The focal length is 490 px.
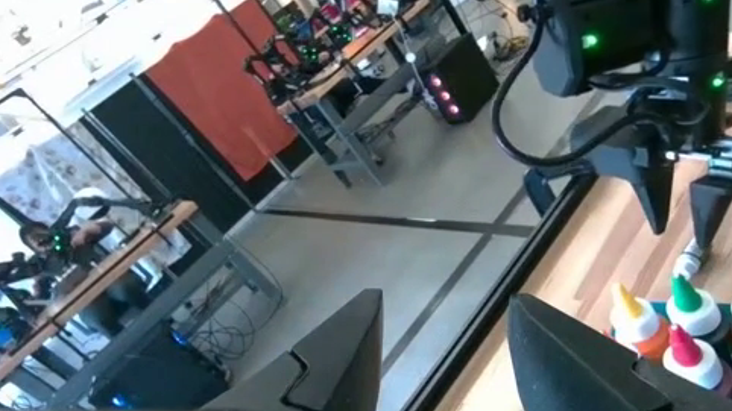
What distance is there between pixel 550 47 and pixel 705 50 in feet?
0.333

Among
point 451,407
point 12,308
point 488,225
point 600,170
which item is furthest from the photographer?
point 12,308

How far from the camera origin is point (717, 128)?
1.075 ft

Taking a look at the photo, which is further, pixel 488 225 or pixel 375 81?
pixel 375 81

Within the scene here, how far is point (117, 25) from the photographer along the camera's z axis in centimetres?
432.7

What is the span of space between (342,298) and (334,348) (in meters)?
2.701

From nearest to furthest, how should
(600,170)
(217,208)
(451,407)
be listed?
(600,170), (451,407), (217,208)

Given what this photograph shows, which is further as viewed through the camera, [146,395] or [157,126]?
[157,126]

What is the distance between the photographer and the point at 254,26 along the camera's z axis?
4.366 m

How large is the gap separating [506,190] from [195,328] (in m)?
2.078

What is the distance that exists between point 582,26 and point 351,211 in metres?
3.422

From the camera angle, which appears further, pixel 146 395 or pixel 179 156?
pixel 179 156

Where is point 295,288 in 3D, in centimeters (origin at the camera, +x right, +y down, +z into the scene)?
(-45.1, 54.5, 322.3)

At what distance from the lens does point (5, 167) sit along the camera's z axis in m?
3.843

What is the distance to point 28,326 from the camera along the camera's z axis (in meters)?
2.751

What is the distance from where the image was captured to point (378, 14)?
380.0 centimetres

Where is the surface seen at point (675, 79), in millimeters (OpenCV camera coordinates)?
(211, -87, 322)

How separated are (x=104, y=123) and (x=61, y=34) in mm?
744

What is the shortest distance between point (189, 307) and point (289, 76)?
6.018ft

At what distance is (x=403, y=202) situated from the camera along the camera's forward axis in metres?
3.228

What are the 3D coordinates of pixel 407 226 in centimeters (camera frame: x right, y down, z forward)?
(25.2, 12.8, 291.1)

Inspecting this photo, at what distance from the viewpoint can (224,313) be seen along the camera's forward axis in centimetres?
328.7

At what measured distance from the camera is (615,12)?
0.306 metres
